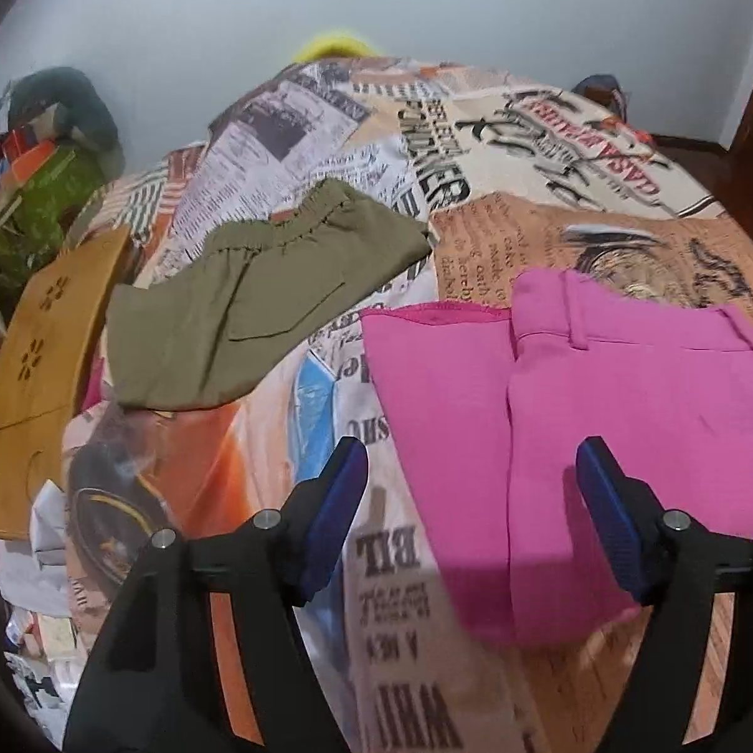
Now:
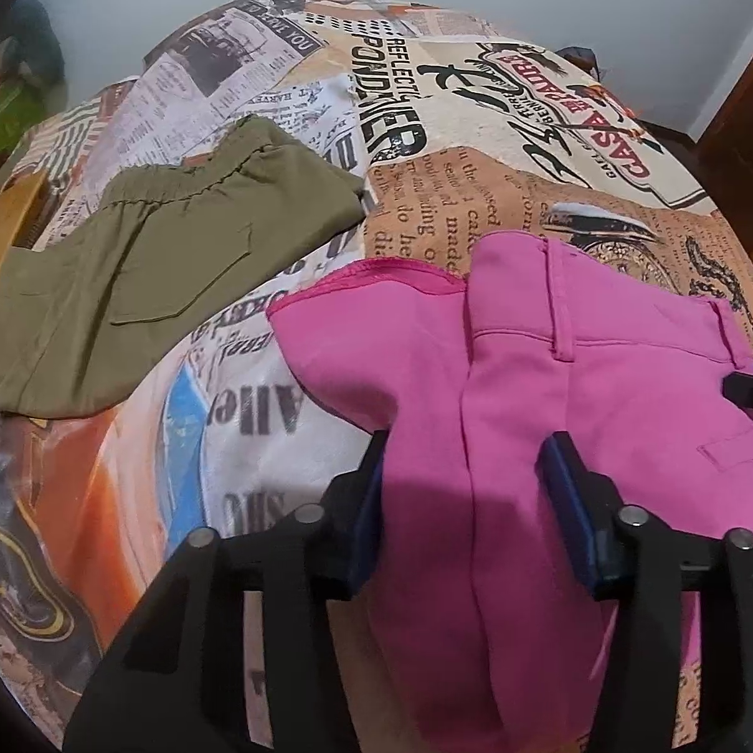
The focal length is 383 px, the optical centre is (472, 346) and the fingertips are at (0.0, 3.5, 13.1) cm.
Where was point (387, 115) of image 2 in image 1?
[438, 172]
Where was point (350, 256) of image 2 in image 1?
[426, 275]
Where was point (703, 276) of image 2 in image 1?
[708, 270]
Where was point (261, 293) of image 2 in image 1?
[361, 307]
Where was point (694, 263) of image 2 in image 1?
[698, 260]
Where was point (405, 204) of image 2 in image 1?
[459, 238]
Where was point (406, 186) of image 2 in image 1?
[458, 225]
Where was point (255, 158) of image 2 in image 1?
[337, 212]
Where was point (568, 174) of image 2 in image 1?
[586, 202]
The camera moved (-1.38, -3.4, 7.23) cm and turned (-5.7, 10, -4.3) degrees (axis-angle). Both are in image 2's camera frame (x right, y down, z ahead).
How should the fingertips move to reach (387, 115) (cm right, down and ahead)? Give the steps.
In image 1: (438, 172)
Lens distortion: too large to triangulate
Estimated depth ≈ 23.7 cm
Right of the camera ≈ -6.1 cm
Down from the camera ≈ -16.7 cm
From the fingertips = (right, down, depth) - fingertips = (-6.1, -16.7, 23.7) - (0.0, 3.5, 13.1) = (-6.1, -20.2, 10.6) cm
Would the fingertips close on that exact spot? no
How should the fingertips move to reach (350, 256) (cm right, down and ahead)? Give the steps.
In image 1: (426, 275)
Lens distortion: too large to triangulate
Estimated depth ≈ 14.8 cm
Right of the camera ≈ -5.0 cm
Down from the camera ≈ -3.7 cm
From the fingertips = (right, down, depth) - fingertips = (-5.0, -3.7, 14.8) - (0.0, 3.5, 13.1) = (-5.0, -7.2, 1.7) cm
Would the fingertips close on that exact spot? no
